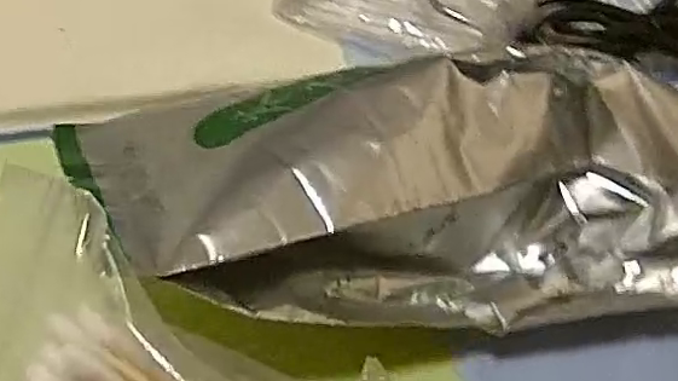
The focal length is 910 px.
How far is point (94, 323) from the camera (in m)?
0.165
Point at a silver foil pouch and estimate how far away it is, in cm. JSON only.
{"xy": [565, 186], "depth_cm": 19.1}
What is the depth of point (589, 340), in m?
0.200
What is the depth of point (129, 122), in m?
0.199
